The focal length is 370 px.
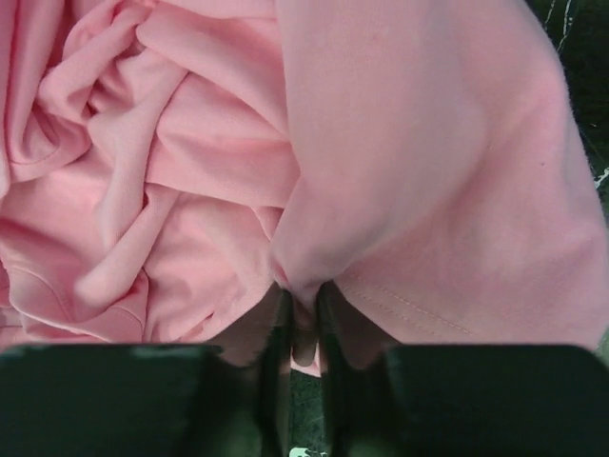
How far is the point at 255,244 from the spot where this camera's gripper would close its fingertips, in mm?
31

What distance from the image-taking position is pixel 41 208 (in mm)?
226

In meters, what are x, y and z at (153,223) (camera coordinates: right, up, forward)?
(-0.075, 0.005, 0.181)

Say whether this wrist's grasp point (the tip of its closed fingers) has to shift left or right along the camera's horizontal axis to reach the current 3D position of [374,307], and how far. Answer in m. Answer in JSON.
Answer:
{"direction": "right", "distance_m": 0.027}

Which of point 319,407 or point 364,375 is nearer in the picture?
point 364,375

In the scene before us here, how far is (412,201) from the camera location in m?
0.127

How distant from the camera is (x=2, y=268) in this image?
0.247 metres

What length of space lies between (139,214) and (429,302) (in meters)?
0.139

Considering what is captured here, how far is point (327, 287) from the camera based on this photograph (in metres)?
0.124

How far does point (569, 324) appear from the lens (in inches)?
5.28

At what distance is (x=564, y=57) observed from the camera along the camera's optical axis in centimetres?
13.3

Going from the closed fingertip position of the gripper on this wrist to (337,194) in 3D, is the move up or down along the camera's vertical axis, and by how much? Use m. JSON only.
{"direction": "up", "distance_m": 0.032}

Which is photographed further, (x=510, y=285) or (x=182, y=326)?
(x=182, y=326)

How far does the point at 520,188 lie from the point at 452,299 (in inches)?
1.83

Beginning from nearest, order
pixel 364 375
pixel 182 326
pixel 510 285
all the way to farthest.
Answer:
pixel 364 375, pixel 510 285, pixel 182 326

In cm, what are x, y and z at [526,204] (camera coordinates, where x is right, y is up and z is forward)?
(7.6, 1.0, 12.9)

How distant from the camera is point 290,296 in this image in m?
0.121

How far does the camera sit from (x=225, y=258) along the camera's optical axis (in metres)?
0.179

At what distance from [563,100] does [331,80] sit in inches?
2.93

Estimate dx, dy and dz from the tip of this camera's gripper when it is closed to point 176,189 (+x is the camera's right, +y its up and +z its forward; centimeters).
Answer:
(-6.1, 4.0, 2.9)

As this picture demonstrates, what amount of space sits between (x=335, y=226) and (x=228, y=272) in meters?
0.079

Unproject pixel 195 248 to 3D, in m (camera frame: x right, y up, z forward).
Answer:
(-0.058, -0.008, 0.192)

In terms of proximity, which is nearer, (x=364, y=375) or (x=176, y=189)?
(x=364, y=375)

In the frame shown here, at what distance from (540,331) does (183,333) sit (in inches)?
6.50

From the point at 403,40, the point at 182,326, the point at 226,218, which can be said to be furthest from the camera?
the point at 182,326

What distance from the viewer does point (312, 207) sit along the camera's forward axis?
0.128 meters

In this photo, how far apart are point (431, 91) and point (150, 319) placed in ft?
0.570
